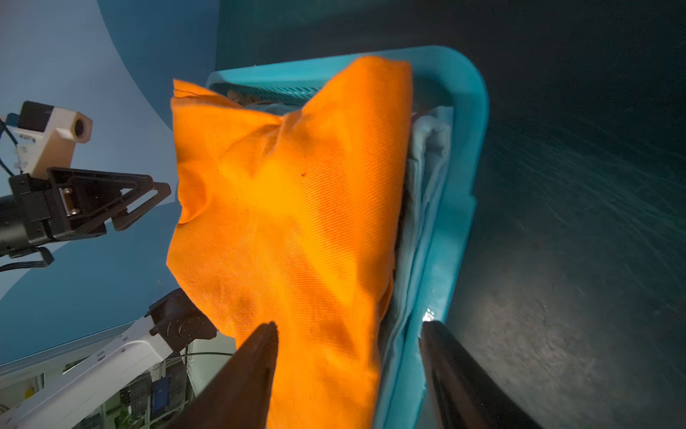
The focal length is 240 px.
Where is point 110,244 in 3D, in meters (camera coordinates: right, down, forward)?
(-0.549, 0.083, 0.570)

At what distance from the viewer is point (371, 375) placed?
11.2 cm

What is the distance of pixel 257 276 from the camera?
0.721 feet

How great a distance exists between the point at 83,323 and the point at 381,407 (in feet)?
2.70

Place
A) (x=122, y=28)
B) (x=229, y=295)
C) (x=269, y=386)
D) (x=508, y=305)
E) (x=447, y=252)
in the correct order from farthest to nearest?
(x=122, y=28) → (x=229, y=295) → (x=508, y=305) → (x=447, y=252) → (x=269, y=386)

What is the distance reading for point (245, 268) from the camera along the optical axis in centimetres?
23.7

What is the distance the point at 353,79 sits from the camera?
0.342ft

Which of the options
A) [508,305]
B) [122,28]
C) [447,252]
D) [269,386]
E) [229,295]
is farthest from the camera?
[122,28]

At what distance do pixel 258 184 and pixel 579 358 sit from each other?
0.844 ft

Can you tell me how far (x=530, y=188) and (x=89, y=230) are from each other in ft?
1.33

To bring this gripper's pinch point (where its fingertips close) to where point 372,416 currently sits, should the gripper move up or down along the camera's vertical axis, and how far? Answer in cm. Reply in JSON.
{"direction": "down", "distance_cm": 4.5}

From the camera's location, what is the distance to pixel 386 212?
4.05 inches

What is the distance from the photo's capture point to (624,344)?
0.15m

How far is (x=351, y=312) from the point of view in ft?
0.38

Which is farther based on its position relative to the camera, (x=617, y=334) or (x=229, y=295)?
(x=229, y=295)

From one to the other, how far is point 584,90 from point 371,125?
0.16 metres

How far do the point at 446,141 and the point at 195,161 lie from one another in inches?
11.45

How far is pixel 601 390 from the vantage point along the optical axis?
0.15m

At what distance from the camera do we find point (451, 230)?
0.11 meters

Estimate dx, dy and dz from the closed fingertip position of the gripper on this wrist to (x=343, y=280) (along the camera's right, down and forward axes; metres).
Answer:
(0.000, -0.018, 0.020)

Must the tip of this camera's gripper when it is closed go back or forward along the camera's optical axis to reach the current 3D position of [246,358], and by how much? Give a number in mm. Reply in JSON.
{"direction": "back", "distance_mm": 23}

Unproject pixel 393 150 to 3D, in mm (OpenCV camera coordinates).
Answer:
(21, -22, 99)

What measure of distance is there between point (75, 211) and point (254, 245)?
183 mm

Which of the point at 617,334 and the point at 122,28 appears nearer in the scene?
the point at 617,334

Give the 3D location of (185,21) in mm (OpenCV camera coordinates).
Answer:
(-324, -359, 499)

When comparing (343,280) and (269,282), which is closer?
(343,280)

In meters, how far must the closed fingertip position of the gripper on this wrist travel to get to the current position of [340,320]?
0.03
